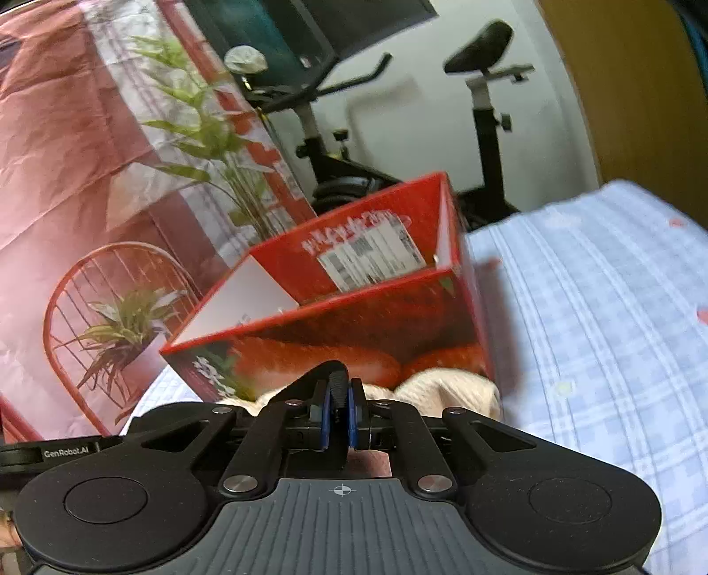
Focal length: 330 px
Input: How far off is the point at (239,46) from whoever took this picture, in millimeters? Answer in a sentence.
Output: I'd estimate 1197 millimeters.
Input: Is distance camera to the point at (604,283) smaller than 100 millimeters?
Output: no
Input: Tell me the distance between the camera and the point at (513,196). [millimeters] Tell me briefly.
Output: Roughly 1072 millimeters from the viewpoint.
Input: Find the distance between the point at (513,196) and the point at (90,339). [millimeters] Tell me briefly.
Output: About 1385 millimeters, straight-line.
Input: how far is the point at (604,283) from the point at (239,46) in real life
[millimeters] Tell me briefly.
Output: Best guess: 1763 millimeters.
Input: delta depth the point at (419,229) vs the point at (421,467), in millimeters? Tell me briefly.
Output: Just about 329 millimeters.
Input: farther from camera: the point at (306,137) than the point at (90,339)?
Output: yes
